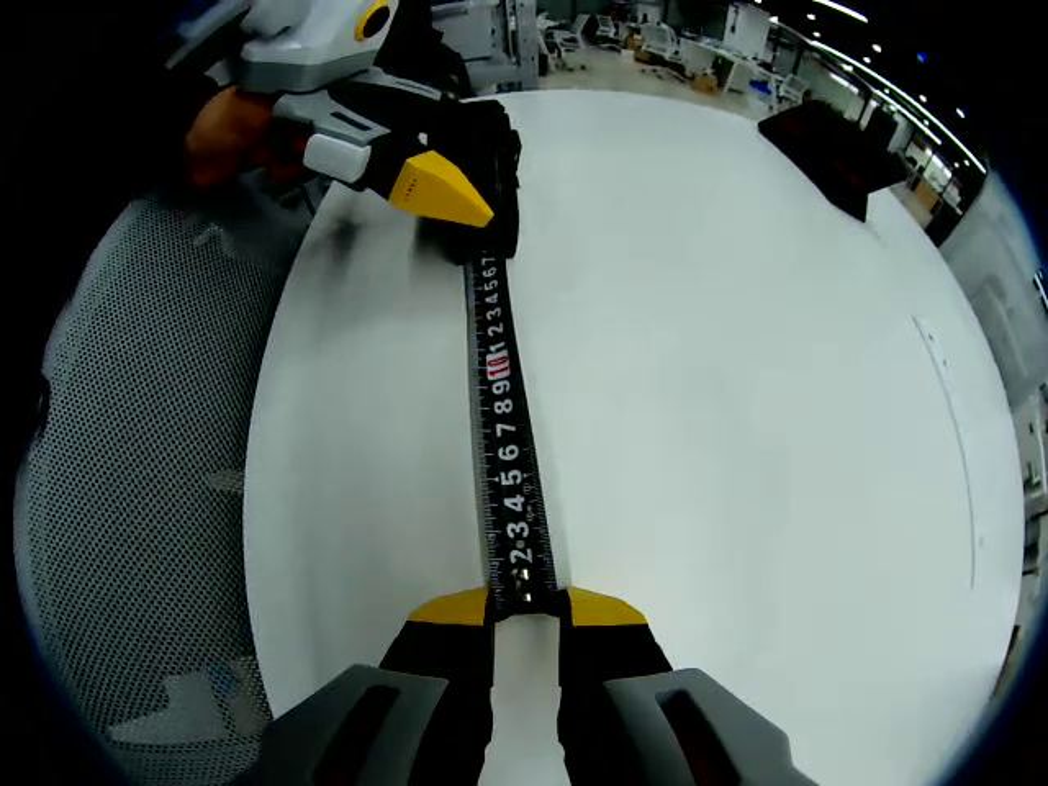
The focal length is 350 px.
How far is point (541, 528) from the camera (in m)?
0.115
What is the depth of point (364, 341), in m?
0.172
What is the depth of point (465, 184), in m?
0.140
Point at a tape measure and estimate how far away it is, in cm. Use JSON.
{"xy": [521, 580], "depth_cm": 10.8}
